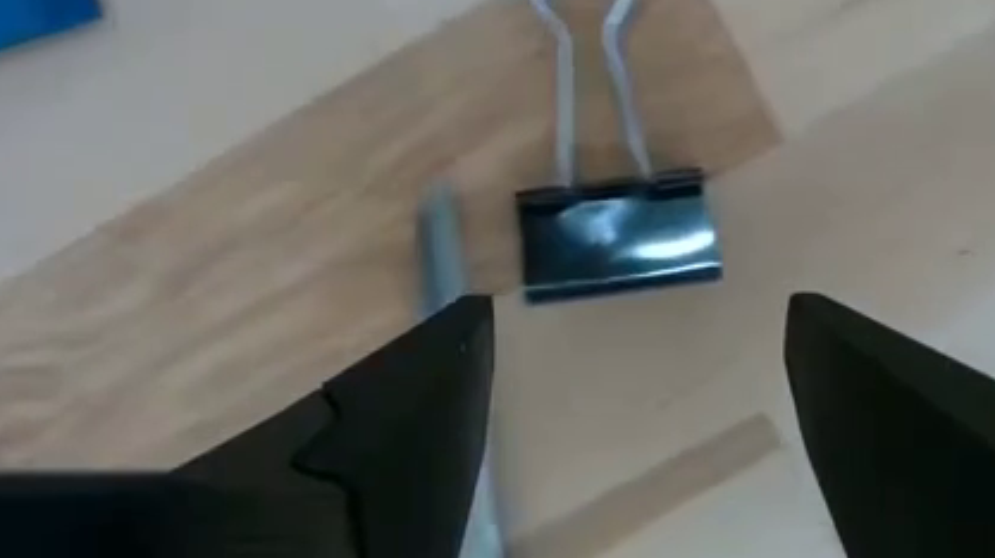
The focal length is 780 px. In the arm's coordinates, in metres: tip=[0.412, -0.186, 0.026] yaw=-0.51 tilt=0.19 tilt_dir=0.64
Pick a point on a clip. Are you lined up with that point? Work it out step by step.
Clip: pixel (619, 234)
Spot straight below the gripper: (621, 280)
Gap right in the image ≈ 0.000 m
Gap up in the image ≈ 0.009 m
Image right, in the arm's axes = (cos(yaw), sin(yaw)) = (cos(-0.51), sin(-0.51)) = (0.873, -0.488)
Image up, in the arm's axes = (-sin(yaw), cos(yaw)) = (0.488, 0.873)
Move = gap right · image right + gap up · image up = 0.000 · (0.873, -0.488) + 0.009 · (0.488, 0.873) = (0.004, 0.008) m
Goal = tip + move = (0.412, -0.186) + (0.004, 0.008) = (0.416, -0.178) m
Distance to move = √(0.004² + 0.008²) = 0.009 m
Lined up (within 0.02 m)? 0.009 < 0.02, so yes
